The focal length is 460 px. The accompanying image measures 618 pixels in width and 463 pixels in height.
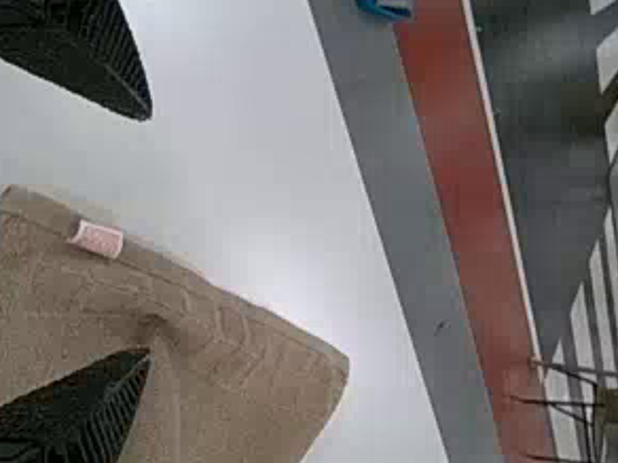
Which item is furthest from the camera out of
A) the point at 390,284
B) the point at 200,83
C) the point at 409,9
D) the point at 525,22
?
the point at 525,22

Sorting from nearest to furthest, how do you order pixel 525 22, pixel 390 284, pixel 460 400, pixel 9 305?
1. pixel 9 305
2. pixel 390 284
3. pixel 460 400
4. pixel 525 22

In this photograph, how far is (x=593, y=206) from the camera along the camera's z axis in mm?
5001

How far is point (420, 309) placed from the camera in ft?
6.945

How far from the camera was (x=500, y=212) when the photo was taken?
291.5 centimetres

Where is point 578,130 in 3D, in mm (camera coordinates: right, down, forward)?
(2809, -1058, 4604)

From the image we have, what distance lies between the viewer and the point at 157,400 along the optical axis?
0.322 meters

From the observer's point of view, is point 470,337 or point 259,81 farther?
point 470,337

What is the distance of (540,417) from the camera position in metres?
3.407

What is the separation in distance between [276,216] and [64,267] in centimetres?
17.7

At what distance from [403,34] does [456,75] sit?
21.65 inches

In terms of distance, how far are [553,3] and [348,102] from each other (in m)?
3.477

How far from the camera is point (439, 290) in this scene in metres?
2.263

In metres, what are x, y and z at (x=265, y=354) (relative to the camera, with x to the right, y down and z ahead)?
(-0.035, 0.099, 0.373)

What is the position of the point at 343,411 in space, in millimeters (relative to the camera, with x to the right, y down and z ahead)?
(36, 183, 462)

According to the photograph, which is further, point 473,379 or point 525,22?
point 525,22

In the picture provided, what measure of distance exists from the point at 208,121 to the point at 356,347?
26.8 centimetres

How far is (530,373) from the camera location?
3.273 m

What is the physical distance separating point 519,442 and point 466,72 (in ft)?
8.137

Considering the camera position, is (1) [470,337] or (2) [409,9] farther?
(1) [470,337]

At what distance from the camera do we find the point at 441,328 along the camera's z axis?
2265 mm

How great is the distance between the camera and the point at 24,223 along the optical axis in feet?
0.911

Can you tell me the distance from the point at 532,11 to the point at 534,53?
0.341 metres
